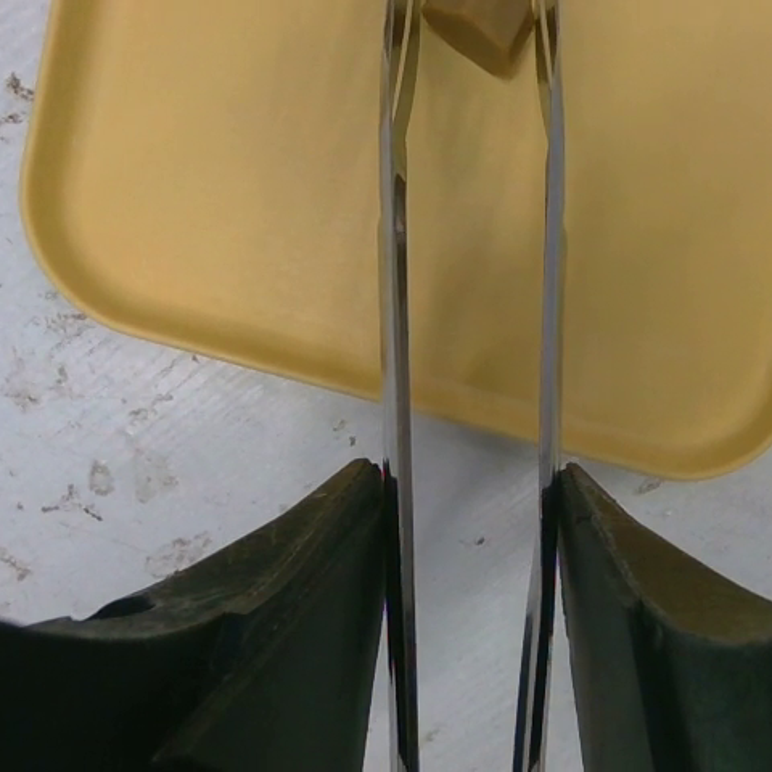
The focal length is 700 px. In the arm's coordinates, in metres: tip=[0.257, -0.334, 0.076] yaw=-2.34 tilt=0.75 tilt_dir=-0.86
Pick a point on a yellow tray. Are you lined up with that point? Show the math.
Yellow tray: pixel (198, 176)
Going straight down, the gripper lands at: (459, 426)
Offset right in the image ≈ -0.072 m
Offset up in the image ≈ 0.070 m
Image right, in the arm's axes = (cos(yaw), sin(yaw)) = (cos(-2.34), sin(-2.34)) = (-0.696, -0.718)
Image up, in the arm's axes = (-sin(yaw), cos(yaw)) = (0.718, -0.696)
Move = offset right · image right + offset up · image up = -0.072 · (-0.696, -0.718) + 0.070 · (0.718, -0.696) = (0.100, 0.003) m
Target = tip + move = (0.257, -0.334) + (0.100, 0.003) = (0.357, -0.331) m
Length of the move = √(0.100² + 0.003²) = 0.100 m
Lined up (within 0.02 m)? 0.100 ≥ 0.02, so no
